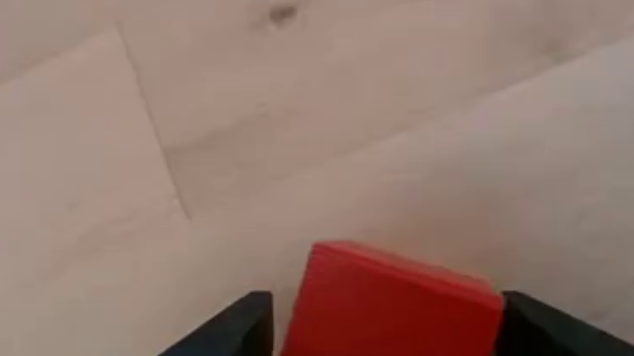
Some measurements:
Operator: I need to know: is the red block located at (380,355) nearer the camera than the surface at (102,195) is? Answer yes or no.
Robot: Yes.
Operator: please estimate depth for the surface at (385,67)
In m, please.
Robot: Close to 0.111 meters.
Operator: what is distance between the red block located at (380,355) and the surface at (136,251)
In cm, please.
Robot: My estimate is 6.2 centimeters.
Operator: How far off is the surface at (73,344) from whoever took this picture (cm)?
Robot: It's about 11.8 centimeters away.
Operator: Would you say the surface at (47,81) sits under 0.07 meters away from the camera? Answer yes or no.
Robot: No.
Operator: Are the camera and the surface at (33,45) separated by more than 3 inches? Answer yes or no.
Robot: Yes.
